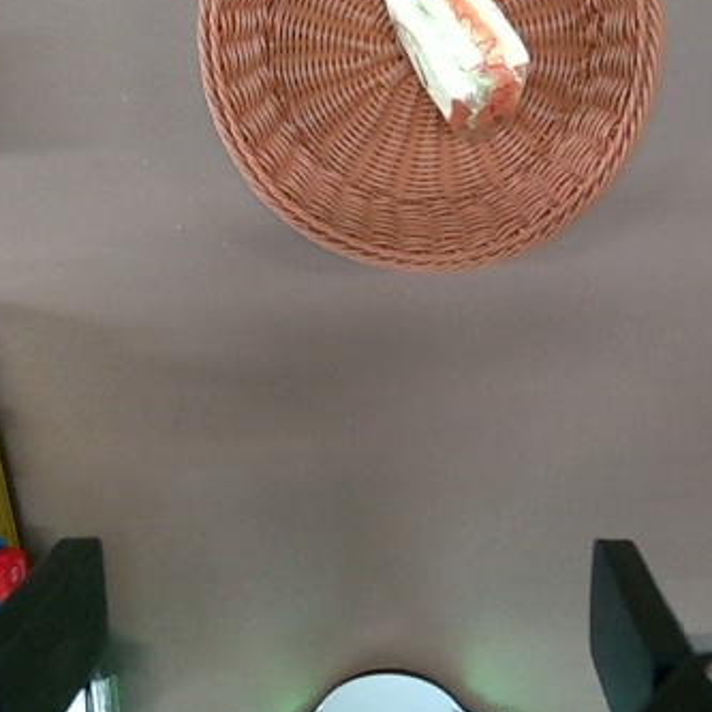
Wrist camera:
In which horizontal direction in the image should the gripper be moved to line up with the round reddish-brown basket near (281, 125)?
left
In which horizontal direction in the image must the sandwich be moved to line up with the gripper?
left
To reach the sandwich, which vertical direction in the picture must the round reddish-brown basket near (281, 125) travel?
up
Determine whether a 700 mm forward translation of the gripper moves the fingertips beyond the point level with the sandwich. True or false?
true
